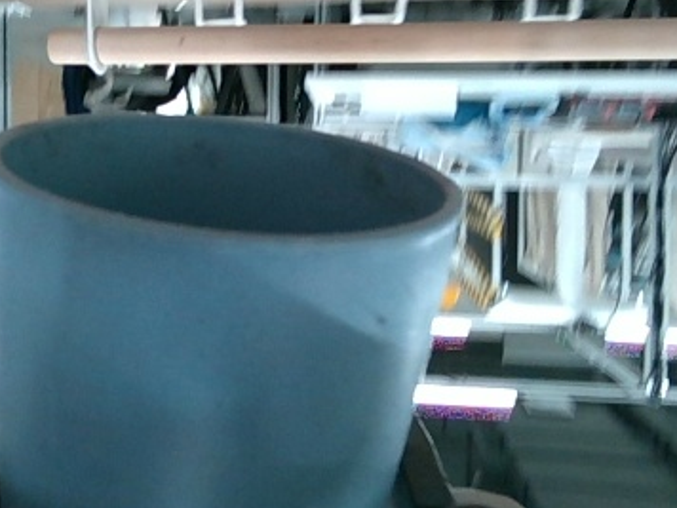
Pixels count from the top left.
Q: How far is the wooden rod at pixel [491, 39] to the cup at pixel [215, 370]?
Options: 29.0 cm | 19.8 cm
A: 19.8 cm
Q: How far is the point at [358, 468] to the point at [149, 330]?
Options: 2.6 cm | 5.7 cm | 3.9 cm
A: 3.9 cm
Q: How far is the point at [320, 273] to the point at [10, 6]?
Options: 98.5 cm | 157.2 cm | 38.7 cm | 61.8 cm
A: 98.5 cm
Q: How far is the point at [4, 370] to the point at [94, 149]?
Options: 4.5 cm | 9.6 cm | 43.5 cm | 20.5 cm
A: 4.5 cm
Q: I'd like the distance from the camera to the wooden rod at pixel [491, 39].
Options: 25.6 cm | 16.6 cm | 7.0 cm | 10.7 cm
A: 25.6 cm
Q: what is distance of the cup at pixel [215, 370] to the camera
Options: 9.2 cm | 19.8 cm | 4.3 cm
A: 9.2 cm
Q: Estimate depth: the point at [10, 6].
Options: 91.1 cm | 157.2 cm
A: 91.1 cm
